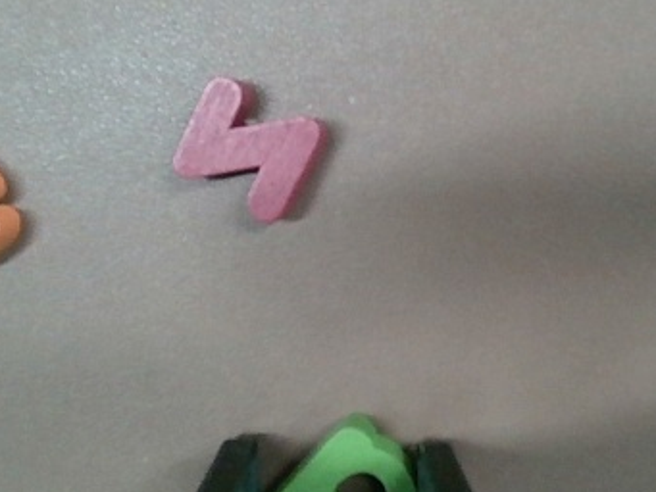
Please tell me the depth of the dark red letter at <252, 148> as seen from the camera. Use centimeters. 14.4 cm
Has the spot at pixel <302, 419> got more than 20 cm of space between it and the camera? no
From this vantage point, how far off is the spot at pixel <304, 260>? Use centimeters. 15.4 cm
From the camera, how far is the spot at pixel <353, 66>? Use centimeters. 14.7 cm
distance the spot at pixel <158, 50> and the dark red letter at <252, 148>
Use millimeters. 30 mm
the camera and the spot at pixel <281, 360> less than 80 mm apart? no
